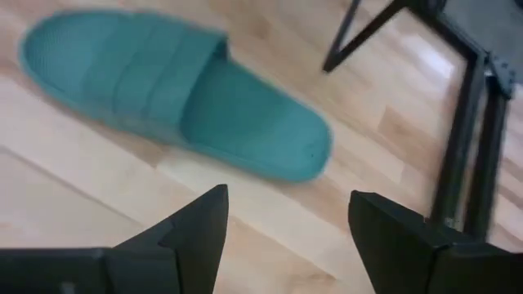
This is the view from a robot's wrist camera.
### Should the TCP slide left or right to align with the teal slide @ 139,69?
Looks like left.

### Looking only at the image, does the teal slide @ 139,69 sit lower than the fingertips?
No.

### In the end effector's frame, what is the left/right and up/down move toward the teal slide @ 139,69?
Shift 9.6 centimeters to the left and 4.3 centimeters up.

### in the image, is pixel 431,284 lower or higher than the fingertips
Pixel 431,284 is lower in the image.

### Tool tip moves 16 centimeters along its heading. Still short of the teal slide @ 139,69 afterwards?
no

